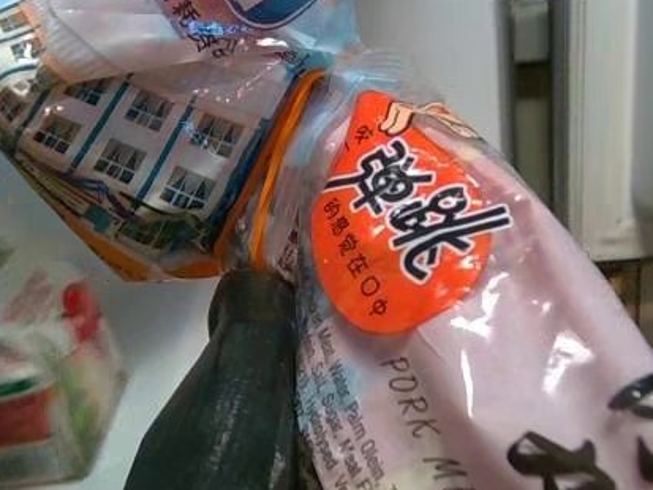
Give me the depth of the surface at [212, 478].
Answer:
5.7cm
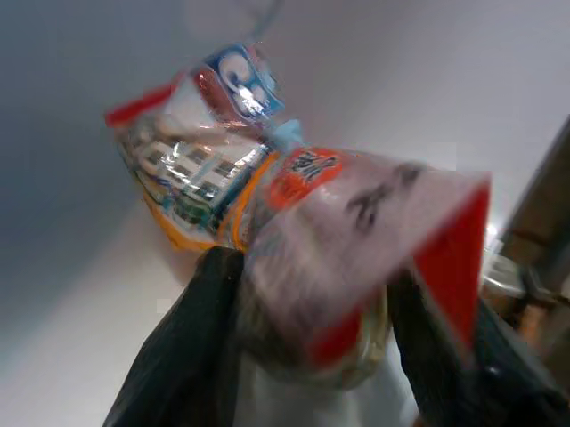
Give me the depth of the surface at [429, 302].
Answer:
6.8cm
